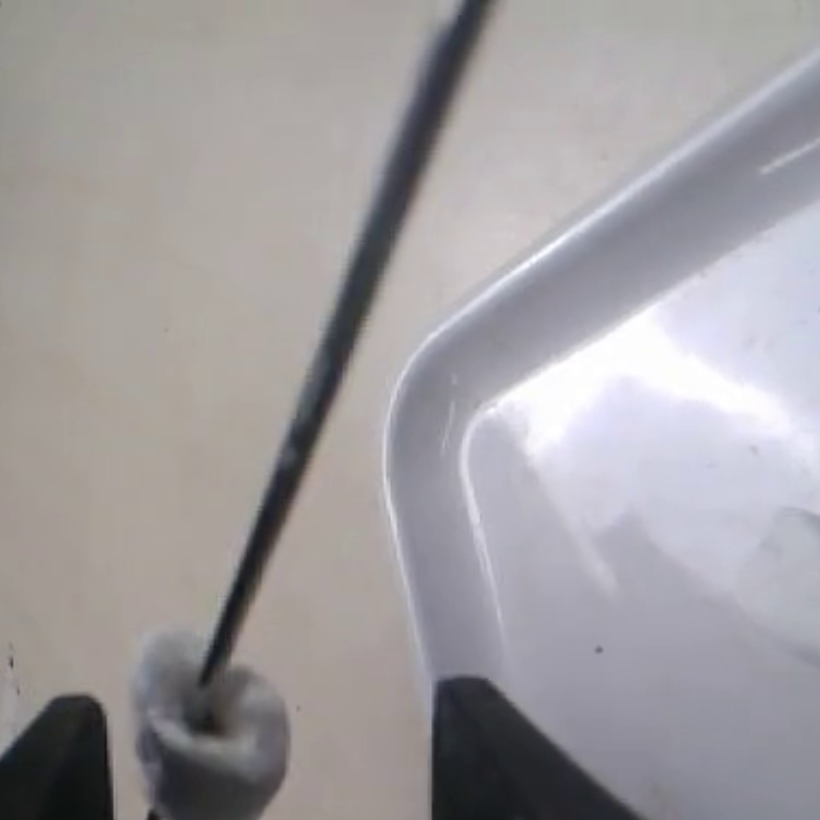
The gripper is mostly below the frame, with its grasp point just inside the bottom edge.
Q: Calculate the end-effector-frame translation, excluding approach, that aligns the gripper with the white tray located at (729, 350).
A: right: 77 millimeters, up: 31 millimeters
Q: Advance the TCP 200 millimeters along its approach direction: would it remain short of the white tray? Yes or no?
A: no
